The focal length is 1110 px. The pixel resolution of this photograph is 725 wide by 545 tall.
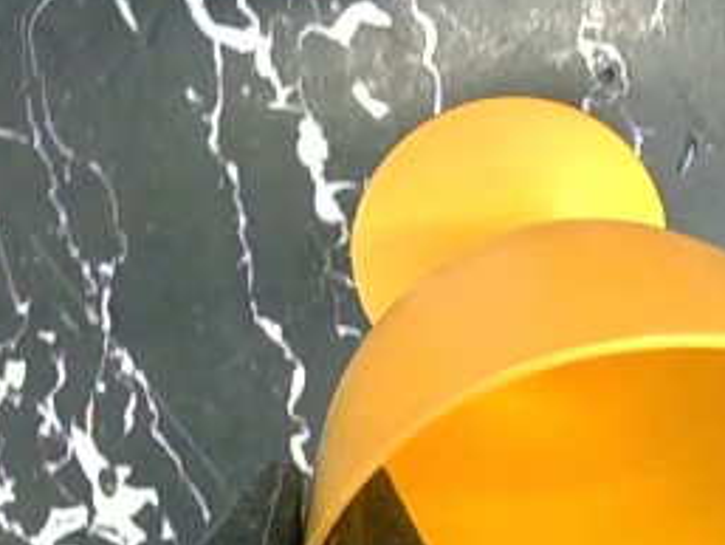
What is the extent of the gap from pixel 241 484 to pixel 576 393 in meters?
0.153

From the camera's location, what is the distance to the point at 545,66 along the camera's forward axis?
0.293 m

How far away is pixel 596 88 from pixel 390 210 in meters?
0.069

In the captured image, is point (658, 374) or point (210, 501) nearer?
point (658, 374)

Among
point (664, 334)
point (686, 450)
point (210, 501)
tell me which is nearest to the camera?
point (664, 334)

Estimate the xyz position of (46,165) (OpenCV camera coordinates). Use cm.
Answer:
(-8.8, -2.9, 31.2)

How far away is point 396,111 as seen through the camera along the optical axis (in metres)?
0.299

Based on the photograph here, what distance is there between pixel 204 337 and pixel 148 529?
0.062 metres

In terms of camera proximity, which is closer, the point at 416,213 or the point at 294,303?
the point at 416,213

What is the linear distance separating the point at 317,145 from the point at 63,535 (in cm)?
13.9

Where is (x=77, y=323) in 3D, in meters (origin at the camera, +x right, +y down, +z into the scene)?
(-0.081, 0.015, 0.318)

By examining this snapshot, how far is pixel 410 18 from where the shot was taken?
0.295 m

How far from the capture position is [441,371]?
0.367ft

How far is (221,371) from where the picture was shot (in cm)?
31.6

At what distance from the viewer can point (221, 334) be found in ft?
1.030

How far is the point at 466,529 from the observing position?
18.1 cm

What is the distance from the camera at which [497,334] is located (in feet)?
0.374

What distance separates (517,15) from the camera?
0.292 m

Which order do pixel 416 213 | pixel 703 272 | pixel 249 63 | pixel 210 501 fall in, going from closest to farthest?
pixel 703 272 < pixel 416 213 < pixel 249 63 < pixel 210 501

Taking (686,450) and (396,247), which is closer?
(686,450)

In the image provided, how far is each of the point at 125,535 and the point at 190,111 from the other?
0.412 feet

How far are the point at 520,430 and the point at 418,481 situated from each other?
24mm

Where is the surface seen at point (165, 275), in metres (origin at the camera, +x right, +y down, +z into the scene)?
(-0.055, 0.001, 0.313)
